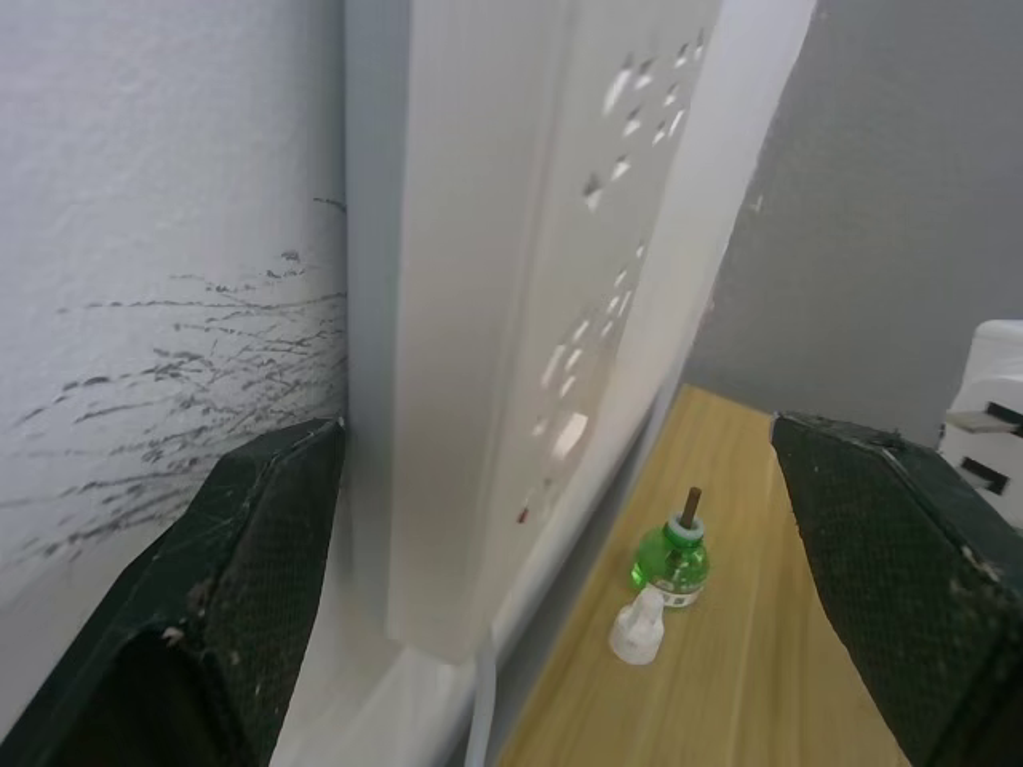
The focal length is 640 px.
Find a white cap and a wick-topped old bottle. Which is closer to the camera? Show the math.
White cap: at (635, 628), depth ≈ 32.0 cm
Wick-topped old bottle: at (672, 561), depth ≈ 35.7 cm
Depths: 32.0 < 35.7
Closer: white cap
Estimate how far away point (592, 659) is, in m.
0.320
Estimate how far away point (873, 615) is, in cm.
7.4
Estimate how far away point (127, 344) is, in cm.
7.0
